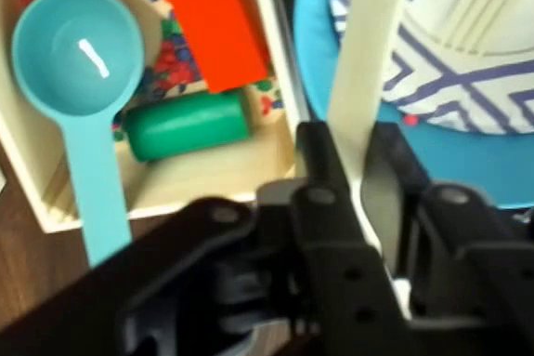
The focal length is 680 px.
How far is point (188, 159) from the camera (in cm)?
34.3
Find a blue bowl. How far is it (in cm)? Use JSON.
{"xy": [527, 167], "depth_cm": 30.3}
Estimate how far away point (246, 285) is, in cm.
12.0
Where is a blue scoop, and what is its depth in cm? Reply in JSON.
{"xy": [76, 35], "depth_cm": 31.7}
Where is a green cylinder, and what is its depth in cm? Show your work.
Pixel: (188, 124)
Opposite edges: (127, 136), (244, 110)
Span in pixels = √((244 - 127)² + (136 - 110)²) = 120 px
Physical span ≈ 6.0 cm
Distance from the camera = focal length · physical span / span in pixels = 680 · 6.0 / 120 = 34.0 cm
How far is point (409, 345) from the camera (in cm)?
8.2
